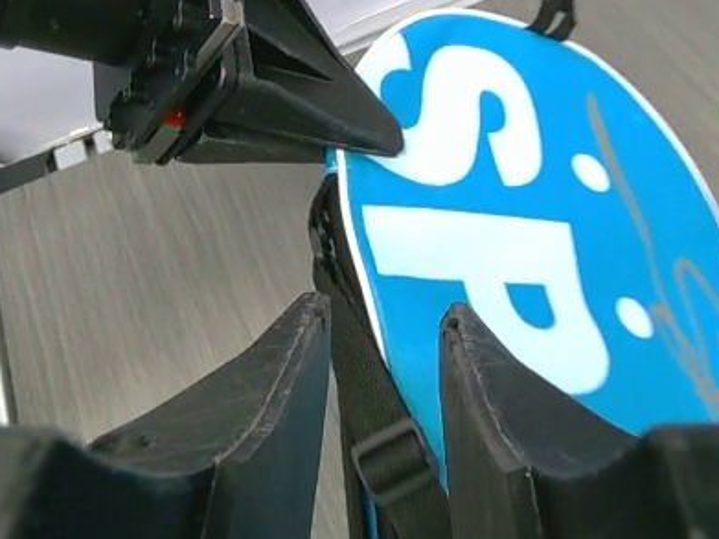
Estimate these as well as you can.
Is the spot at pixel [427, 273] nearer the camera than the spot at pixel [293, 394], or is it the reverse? the spot at pixel [293, 394]
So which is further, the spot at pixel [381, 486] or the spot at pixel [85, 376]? the spot at pixel [85, 376]
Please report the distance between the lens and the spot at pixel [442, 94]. approximately 11.7 inches
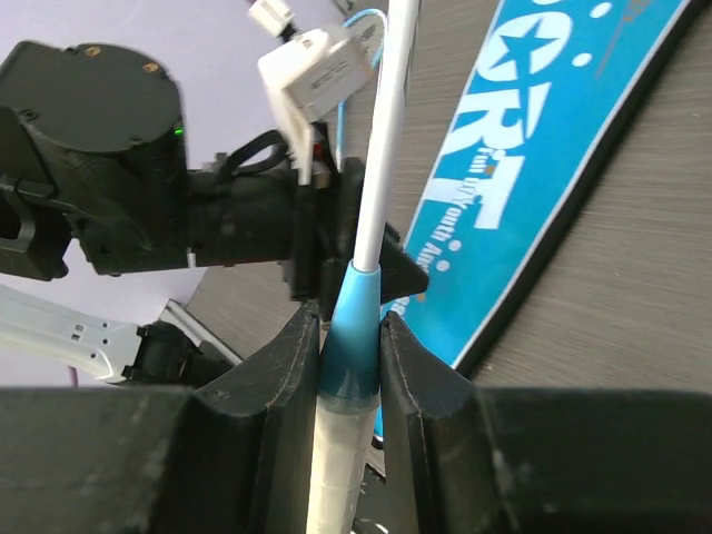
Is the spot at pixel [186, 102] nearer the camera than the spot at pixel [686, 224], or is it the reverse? the spot at pixel [686, 224]
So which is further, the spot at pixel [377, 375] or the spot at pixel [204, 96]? the spot at pixel [204, 96]
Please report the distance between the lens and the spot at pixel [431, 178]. approximately 19.1 inches
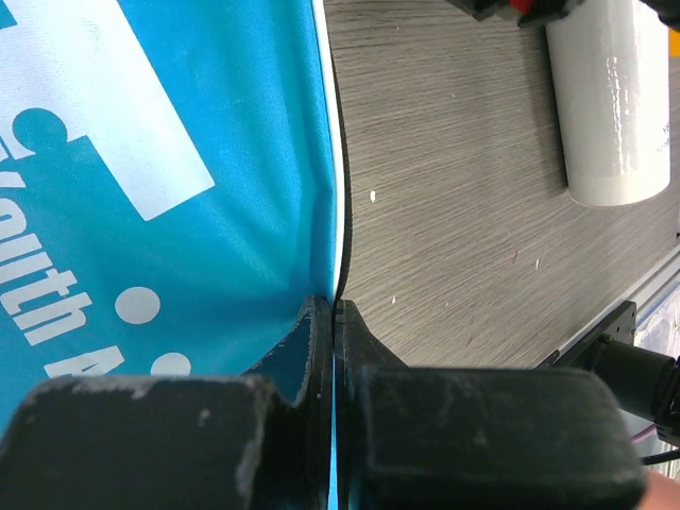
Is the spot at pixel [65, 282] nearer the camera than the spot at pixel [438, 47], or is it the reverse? the spot at pixel [65, 282]
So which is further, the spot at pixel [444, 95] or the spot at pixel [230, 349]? the spot at pixel [444, 95]
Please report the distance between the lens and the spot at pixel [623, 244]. approximately 17.3 inches
